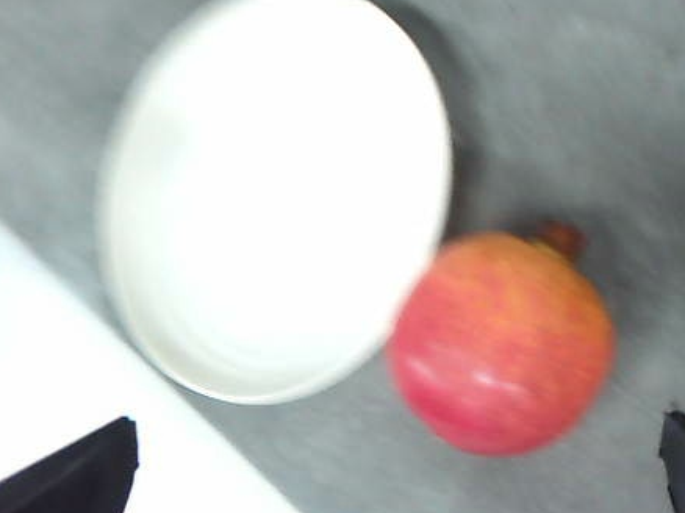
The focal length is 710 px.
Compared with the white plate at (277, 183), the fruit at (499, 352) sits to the right in the photo.
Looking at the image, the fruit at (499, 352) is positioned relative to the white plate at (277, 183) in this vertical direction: down.
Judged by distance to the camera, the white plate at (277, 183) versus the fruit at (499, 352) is farther.
